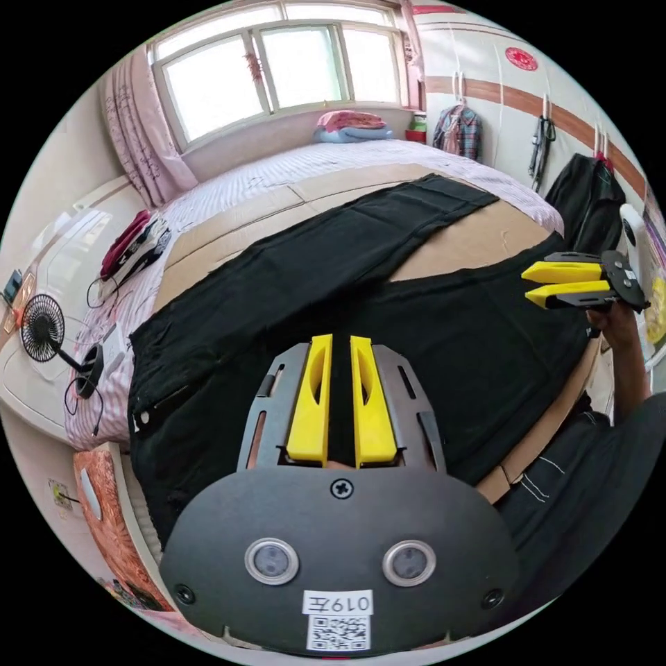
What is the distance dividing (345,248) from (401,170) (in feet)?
2.701

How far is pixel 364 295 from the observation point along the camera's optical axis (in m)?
0.334

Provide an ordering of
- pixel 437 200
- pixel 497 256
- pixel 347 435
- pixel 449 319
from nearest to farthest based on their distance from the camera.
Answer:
pixel 347 435 < pixel 449 319 < pixel 497 256 < pixel 437 200

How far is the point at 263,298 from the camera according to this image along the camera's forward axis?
34.9 centimetres

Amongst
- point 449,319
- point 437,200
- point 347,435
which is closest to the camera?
point 347,435

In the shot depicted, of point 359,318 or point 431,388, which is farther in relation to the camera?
point 359,318

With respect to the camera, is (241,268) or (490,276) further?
(241,268)

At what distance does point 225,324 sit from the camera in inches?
12.93

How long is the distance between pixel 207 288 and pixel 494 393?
2.063 ft

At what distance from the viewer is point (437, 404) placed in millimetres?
238

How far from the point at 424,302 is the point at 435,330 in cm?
5.7

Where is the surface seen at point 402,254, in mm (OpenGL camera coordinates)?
(140, 175, -379)

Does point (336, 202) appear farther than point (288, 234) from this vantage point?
Yes

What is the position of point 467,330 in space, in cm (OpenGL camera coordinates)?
(21.8, 1.2, -27.9)

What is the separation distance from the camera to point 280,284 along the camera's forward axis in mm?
363

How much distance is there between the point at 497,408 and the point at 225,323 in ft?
1.558

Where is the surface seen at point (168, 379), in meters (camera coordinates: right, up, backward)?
(-0.307, -0.076, -0.275)

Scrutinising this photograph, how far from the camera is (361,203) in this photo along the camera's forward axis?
0.532 metres

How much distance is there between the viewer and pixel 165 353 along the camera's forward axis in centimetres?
33.2

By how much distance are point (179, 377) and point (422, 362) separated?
405 mm

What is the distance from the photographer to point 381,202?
1.730ft

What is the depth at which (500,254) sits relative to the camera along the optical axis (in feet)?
1.198

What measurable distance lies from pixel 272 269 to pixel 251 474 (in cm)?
41.6
